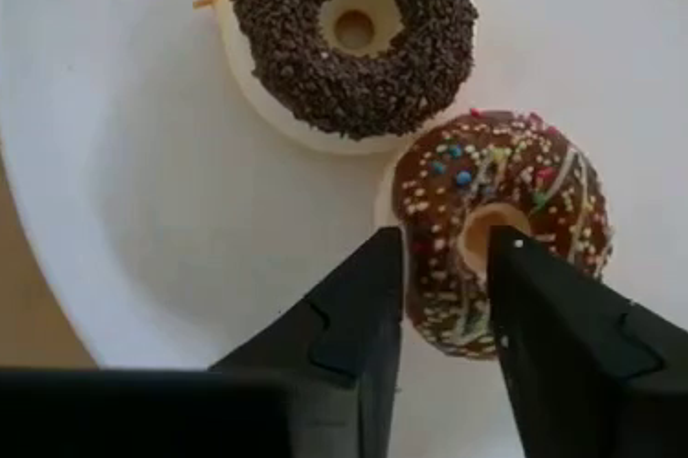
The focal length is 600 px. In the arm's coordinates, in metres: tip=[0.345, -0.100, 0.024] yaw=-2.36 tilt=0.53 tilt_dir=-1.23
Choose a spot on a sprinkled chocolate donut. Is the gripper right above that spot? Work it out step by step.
Sprinkled chocolate donut: pixel (542, 174)
Spot straight below the gripper: (428, 254)
Offset right in the image ≈ 0.018 m
Offset up in the image ≈ 0.014 m
Image right, in the arm's axes = (cos(yaw), sin(yaw)) = (cos(-2.36), sin(-2.36)) = (-0.710, -0.704)
Image up, in the arm's axes = (-sin(yaw), cos(yaw)) = (0.704, -0.710)
Move = offset right × image right + offset up × image up = 0.018 × (-0.710, -0.704) + 0.014 × (0.704, -0.710) = (-0.003, -0.023) m
New position = tip + move = (0.345, -0.100) + (-0.003, -0.023) = (0.342, -0.123) m
Length of the move = √((-0.003)² + (-0.023)²) = 0.023 m
Lined up (within 0.02 m)? 0.023 ≥ 0.02, so no
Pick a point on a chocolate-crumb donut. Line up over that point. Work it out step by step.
Chocolate-crumb donut: pixel (353, 17)
Spot straight below the gripper: (428, 254)
Offset right in the image ≈ -0.014 m
Offset up in the image ≈ 0.044 m
Image right, in the arm's axes = (cos(yaw), sin(yaw)) = (cos(-2.36), sin(-2.36)) = (-0.710, -0.704)
Image up, in the arm's axes = (-sin(yaw), cos(yaw)) = (0.704, -0.710)
Move = offset right × image right + offset up × image up = -0.014 × (-0.710, -0.704) + 0.044 × (0.704, -0.710) = (0.041, -0.021) m
New position = tip + move = (0.345, -0.100) + (0.041, -0.021) = (0.386, -0.121) m
Length of the move = √(0.041² + (-0.021)²) = 0.046 m
Lined up to begin with (within 0.02 m)? 0.046 ≥ 0.02, so no
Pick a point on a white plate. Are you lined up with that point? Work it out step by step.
White plate: pixel (112, 90)
Spot straight below the gripper: (428, 254)
Offset right in the image ≈ -0.057 m
Offset up in the image ≈ 0.030 m
Image right, in the arm's axes = (cos(yaw), sin(yaw)) = (cos(-2.36), sin(-2.36)) = (-0.710, -0.704)
Image up, in the arm's axes = (-sin(yaw), cos(yaw)) = (0.704, -0.710)
Move = offset right × image right + offset up × image up = -0.057 × (-0.710, -0.704) + 0.030 × (0.704, -0.710) = (0.062, 0.019) m
New position = tip + move = (0.345, -0.100) + (0.062, 0.019) = (0.407, -0.081) m
Length of the move = √(0.062² + 0.019²) = 0.065 m
Lined up (within 0.02 m)? 0.065 ≥ 0.02, so no
